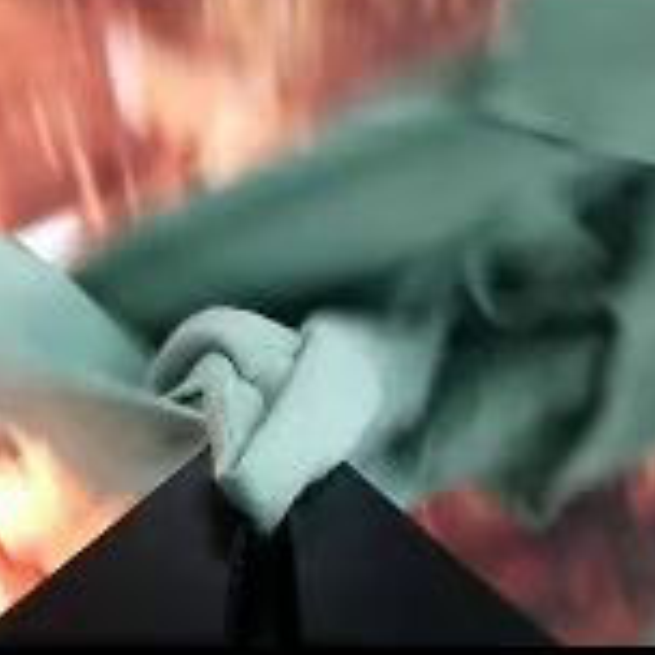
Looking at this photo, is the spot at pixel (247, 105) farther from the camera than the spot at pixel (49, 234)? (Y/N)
Y.
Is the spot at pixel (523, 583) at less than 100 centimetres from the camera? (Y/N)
Y.
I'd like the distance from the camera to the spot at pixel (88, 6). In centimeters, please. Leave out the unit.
53.0
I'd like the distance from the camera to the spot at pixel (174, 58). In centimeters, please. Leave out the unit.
55.8
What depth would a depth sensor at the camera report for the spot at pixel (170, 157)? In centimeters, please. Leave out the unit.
54.2
